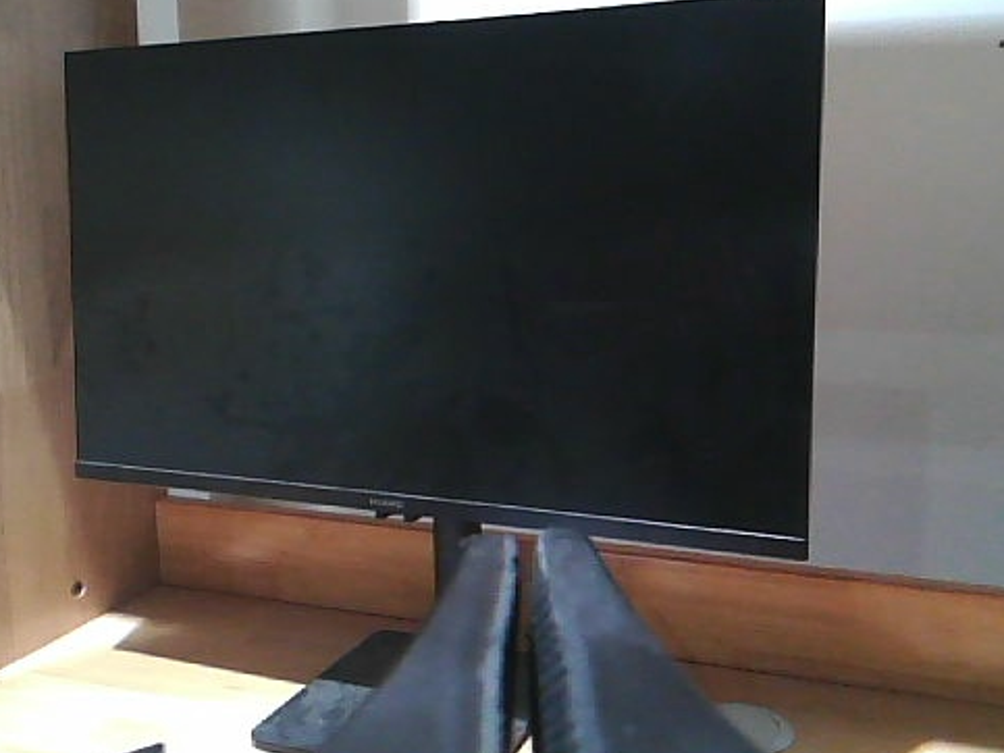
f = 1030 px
Question: What's the z-distance of the dark monitor from the camera?
[1] 31.6 centimetres
[2] 66.1 centimetres
Answer: 2

Question: Could you tell me the width of the dark monitor?
[1] 289.1 centimetres
[2] 32.6 centimetres
[3] 67.5 centimetres
[4] 139.7 centimetres
Answer: 2

